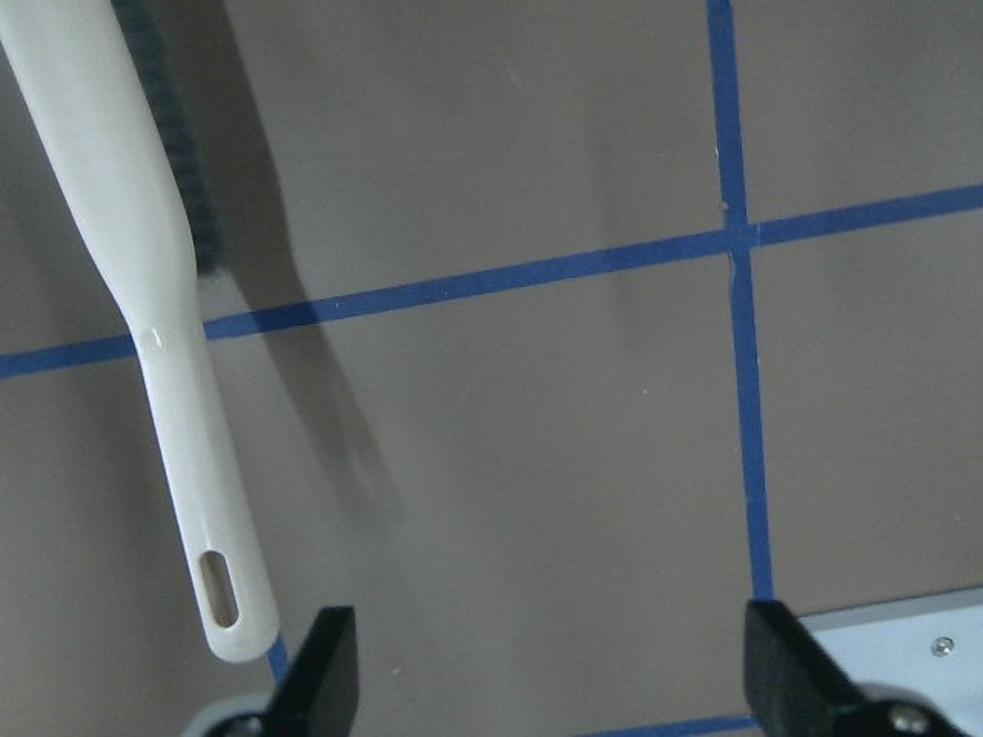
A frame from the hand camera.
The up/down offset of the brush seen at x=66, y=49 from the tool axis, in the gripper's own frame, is 15.6 centimeters up.
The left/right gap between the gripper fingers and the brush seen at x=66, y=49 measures 15.2 centimeters to the left.
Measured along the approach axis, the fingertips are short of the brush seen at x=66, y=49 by 8.5 centimeters.
